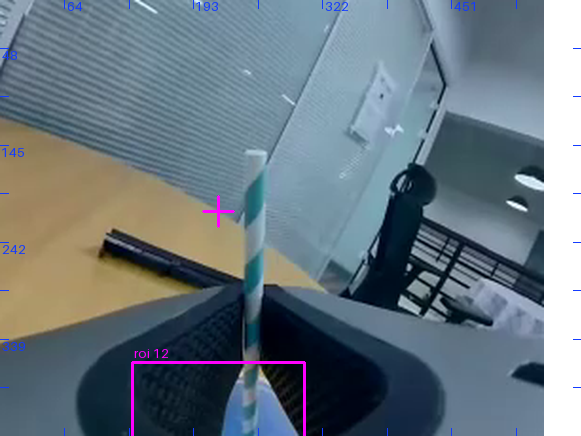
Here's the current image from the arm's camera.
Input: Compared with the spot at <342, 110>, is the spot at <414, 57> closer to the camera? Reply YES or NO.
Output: NO
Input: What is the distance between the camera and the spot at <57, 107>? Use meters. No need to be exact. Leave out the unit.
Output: 0.6
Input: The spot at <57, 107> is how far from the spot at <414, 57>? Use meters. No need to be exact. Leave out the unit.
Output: 2.2
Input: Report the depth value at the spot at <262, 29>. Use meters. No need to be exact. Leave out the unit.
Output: 0.9
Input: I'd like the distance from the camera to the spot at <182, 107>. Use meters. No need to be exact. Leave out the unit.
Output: 0.9
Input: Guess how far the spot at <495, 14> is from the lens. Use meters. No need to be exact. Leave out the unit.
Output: 2.1
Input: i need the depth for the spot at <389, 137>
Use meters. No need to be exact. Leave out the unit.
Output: 2.0
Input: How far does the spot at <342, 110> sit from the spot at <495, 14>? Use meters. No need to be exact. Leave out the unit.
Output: 2.5
